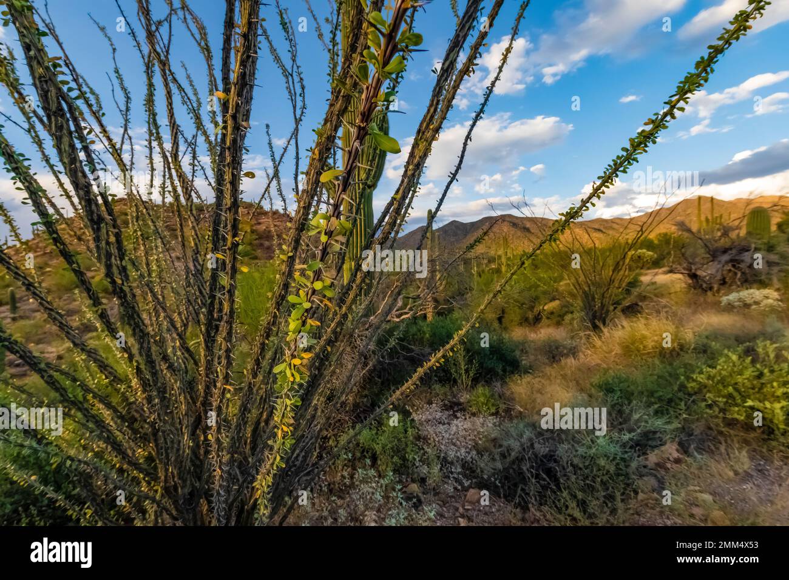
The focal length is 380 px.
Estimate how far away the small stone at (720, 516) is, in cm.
198.4
